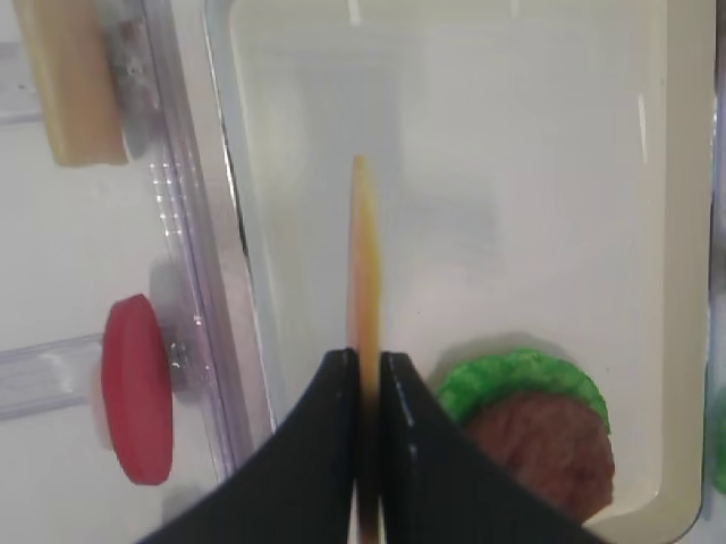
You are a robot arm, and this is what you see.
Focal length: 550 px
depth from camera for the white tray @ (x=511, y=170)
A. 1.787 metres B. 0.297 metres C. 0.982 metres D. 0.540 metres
B
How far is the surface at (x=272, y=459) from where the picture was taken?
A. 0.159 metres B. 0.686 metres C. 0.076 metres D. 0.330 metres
C
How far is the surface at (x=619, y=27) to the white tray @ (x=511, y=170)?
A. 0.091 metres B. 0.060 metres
A
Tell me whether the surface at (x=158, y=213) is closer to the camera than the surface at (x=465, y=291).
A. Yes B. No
A
